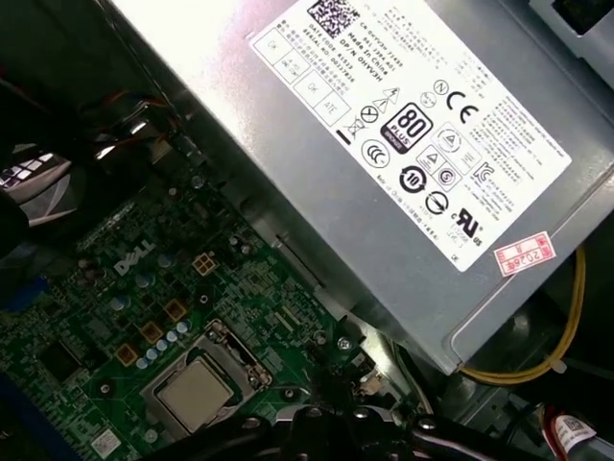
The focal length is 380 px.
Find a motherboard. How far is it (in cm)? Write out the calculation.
Pixel: (176, 326)
Edge pixels: (64, 439), (281, 258)
Apparent size = sqrt((281 - 64)^2 + (439 - 258)^2) = 283 px
Real size ≈ 16.0 cm
Distance = focal length * real size / apparent size = 380 * 16.0 / 283 = 21.5 cm
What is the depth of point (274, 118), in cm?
9.3
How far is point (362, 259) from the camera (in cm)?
9.1
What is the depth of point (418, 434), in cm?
10.1
